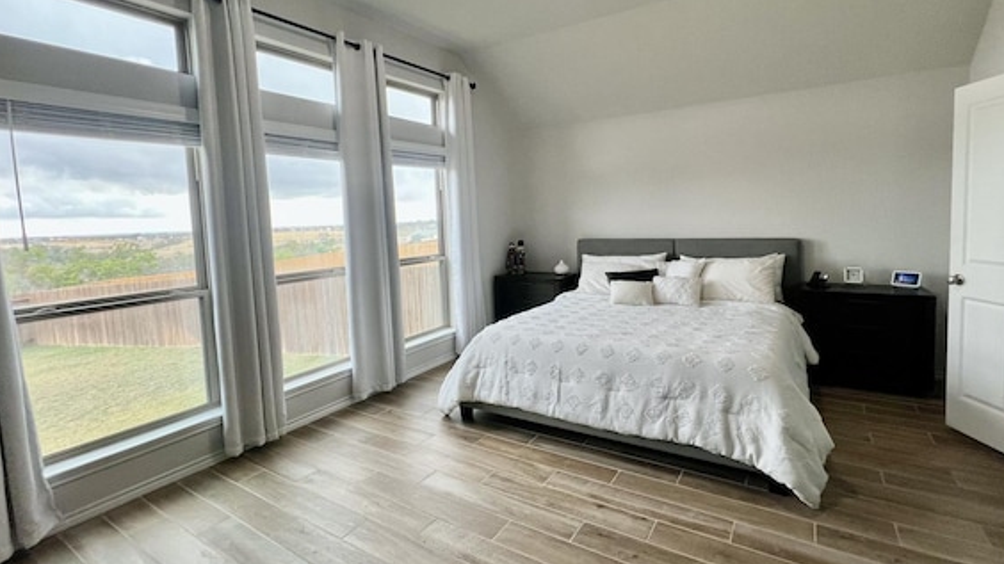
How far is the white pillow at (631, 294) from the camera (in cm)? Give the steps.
Endpoints: (609, 292), (653, 294)
Real size ~ 36.0 cm
Apparent size = sqrt((653 - 609)**2 + (294 - 292)**2) = 44 px
Focal length ~ 450 px
Depth = focal length * real size / apparent size = 450 * 36.0 / 44 = 368.2 cm
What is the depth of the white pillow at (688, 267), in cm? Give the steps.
Endpoints: (665, 266), (704, 268)
Real size ~ 33.6 cm
Apparent size = sqrt((704 - 665)**2 + (268 - 266)**2) = 39 px
Depth = focal length * real size / apparent size = 450 * 33.6 / 39 = 387.7 cm
